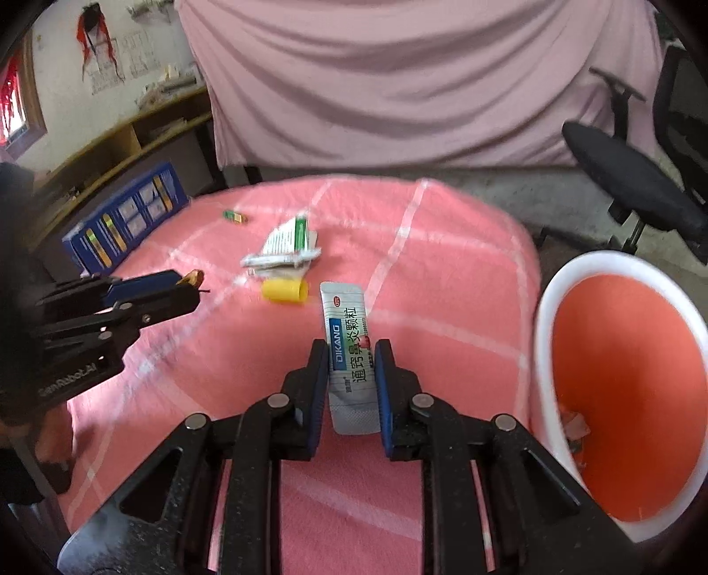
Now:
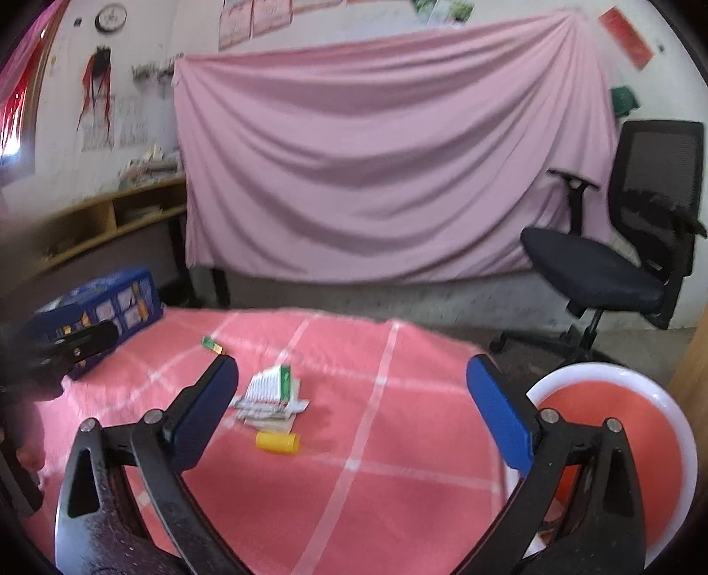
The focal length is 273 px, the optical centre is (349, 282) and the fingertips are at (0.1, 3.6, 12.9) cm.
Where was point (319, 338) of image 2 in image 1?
[341, 196]
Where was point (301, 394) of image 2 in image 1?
[316, 245]
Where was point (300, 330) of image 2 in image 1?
[321, 190]
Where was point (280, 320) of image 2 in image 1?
[302, 184]
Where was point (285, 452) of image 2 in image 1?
[292, 301]
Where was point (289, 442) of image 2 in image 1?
[294, 288]
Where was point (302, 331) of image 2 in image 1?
[324, 191]
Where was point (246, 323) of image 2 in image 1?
[268, 192]
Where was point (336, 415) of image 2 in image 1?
[351, 264]
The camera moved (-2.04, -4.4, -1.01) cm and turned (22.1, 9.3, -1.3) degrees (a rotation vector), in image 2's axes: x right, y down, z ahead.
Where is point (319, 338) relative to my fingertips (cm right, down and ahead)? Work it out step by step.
Match in image 1: (341, 196)
Lens distortion: too large to triangulate
Estimated depth ≈ 30.4 cm
Right of the camera = (x - centre x) * depth / focal length = (319 - 349) * 30.4 / 273 = -3.3 cm
Down from the camera = (y - centre y) * depth / focal length = (338 - 282) * 30.4 / 273 = 6.2 cm
From the fingertips = (right, down, depth) - fingertips = (-3.3, 6.2, 30.4) - (0.1, 3.6, 12.9) = (-3.4, 2.6, 17.5) cm
If I closed now, would that point be between the fingertips? no
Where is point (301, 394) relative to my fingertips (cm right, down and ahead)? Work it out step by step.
Match in image 1: (316, 245)
Lens distortion: too large to triangulate
Estimated depth ≈ 22.2 cm
Right of the camera ≈ -4.2 cm
Down from the camera ≈ 9.8 cm
From the fingertips = (right, down, depth) - fingertips = (-4.2, 9.8, 22.2) - (0.1, 3.6, 12.9) = (-4.3, 6.2, 9.3) cm
If I closed now, would that point be between the fingertips? no
